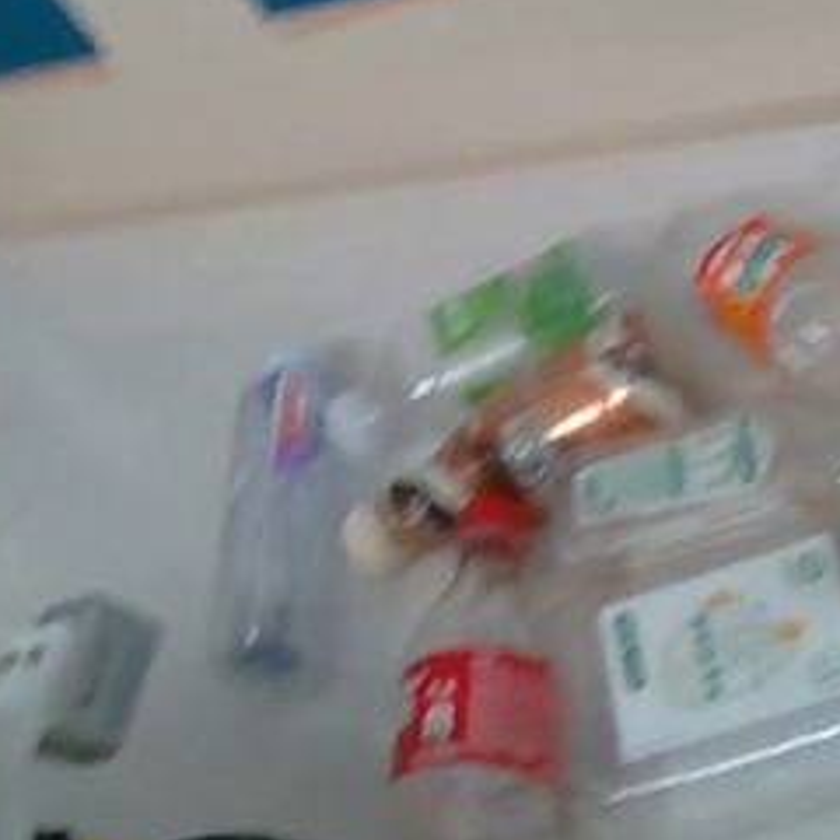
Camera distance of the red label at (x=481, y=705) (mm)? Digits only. 480
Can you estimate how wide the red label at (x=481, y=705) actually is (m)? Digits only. 0.055
